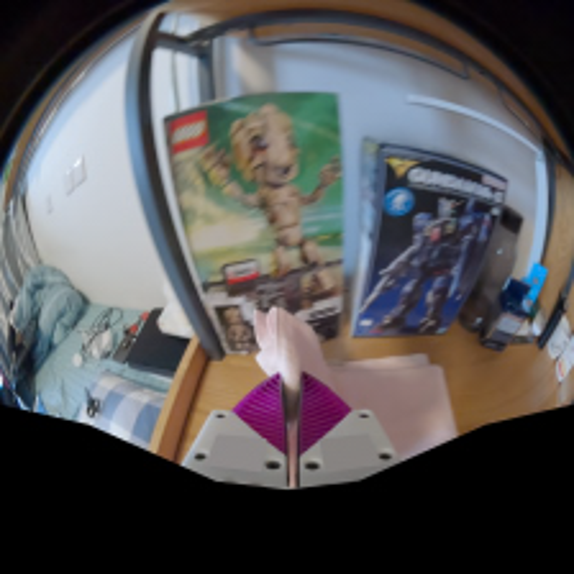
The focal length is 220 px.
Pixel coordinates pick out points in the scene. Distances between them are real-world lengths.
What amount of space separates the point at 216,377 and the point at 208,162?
0.315m

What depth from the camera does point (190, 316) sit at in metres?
0.296

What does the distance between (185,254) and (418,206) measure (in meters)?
0.276

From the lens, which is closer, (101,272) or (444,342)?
(444,342)

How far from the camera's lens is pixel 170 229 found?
0.222 m

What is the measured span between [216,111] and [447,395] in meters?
0.472

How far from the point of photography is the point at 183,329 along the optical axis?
50.9 cm

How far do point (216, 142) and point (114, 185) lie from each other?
0.458m

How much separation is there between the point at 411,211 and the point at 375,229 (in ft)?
0.155

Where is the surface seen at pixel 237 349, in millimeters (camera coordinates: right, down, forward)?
(-84, 106, 358)

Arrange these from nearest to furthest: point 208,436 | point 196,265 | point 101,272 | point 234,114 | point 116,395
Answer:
point 208,436, point 234,114, point 196,265, point 116,395, point 101,272

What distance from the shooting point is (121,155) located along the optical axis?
1.153ft

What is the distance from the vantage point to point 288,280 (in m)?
0.292

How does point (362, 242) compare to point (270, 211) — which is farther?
point (362, 242)

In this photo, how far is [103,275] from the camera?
622 millimetres

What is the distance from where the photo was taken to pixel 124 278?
0.607 metres

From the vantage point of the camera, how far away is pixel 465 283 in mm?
258

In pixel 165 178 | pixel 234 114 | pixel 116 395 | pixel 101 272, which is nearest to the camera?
pixel 234 114

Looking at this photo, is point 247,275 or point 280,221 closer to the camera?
point 280,221

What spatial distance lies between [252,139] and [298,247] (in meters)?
0.138

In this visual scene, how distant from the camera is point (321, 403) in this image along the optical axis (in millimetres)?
106

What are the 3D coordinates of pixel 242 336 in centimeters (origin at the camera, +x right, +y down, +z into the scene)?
(-7.1, 7.9, 34.0)

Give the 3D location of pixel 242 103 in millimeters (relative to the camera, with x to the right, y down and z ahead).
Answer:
(-46, -185, 166)
